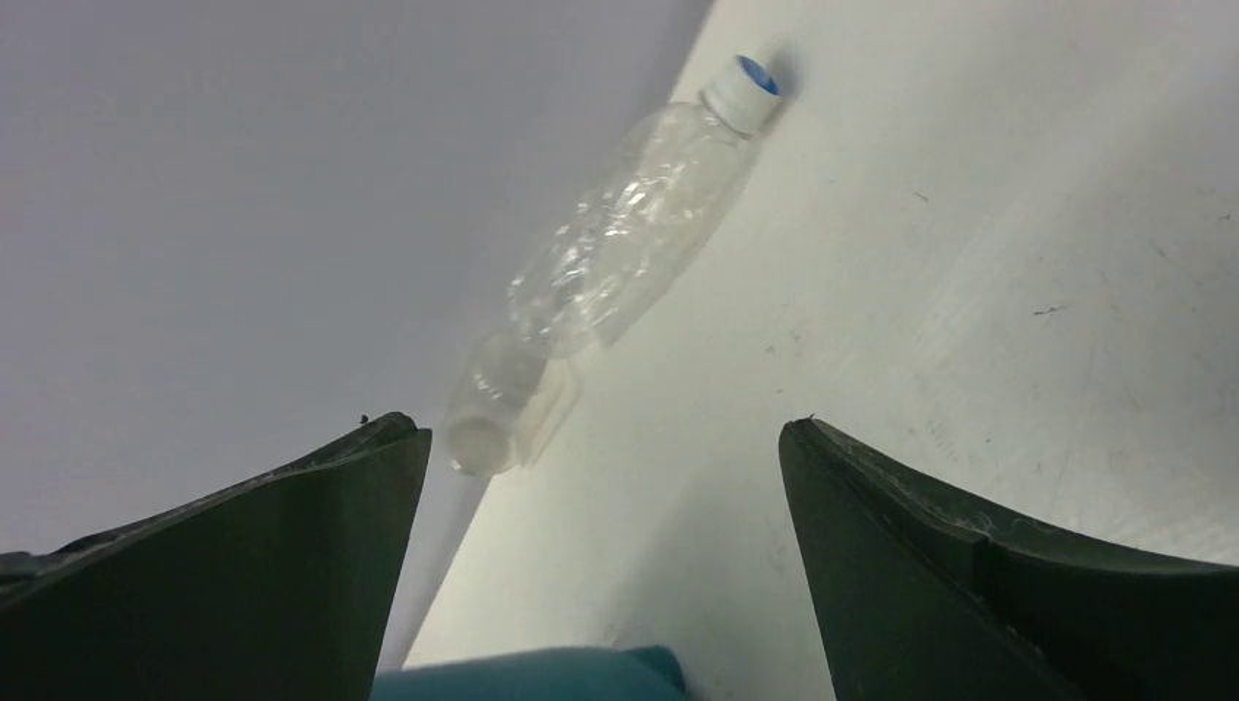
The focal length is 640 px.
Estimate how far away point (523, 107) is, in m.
0.366
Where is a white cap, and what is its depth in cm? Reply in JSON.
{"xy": [741, 95], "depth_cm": 29.1}
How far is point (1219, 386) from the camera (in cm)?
16.0
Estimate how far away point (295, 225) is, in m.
0.372
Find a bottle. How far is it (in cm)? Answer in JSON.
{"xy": [652, 211], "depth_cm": 37.2}
